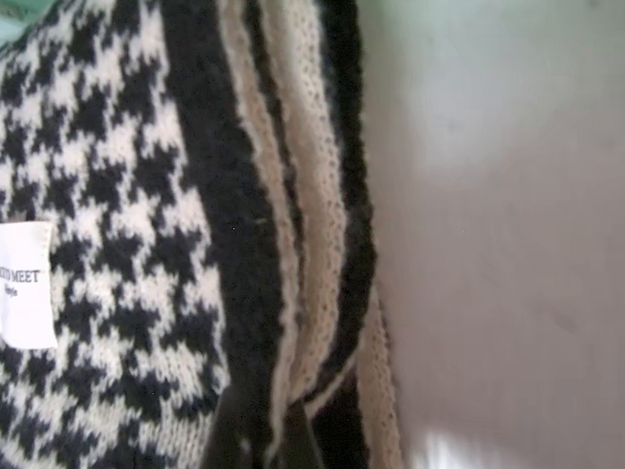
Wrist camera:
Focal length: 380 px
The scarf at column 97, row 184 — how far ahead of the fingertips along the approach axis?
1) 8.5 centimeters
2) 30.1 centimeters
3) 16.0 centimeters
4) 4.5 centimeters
4
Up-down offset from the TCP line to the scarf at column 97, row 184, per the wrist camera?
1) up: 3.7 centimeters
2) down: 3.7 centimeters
1
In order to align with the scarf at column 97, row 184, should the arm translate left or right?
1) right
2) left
2
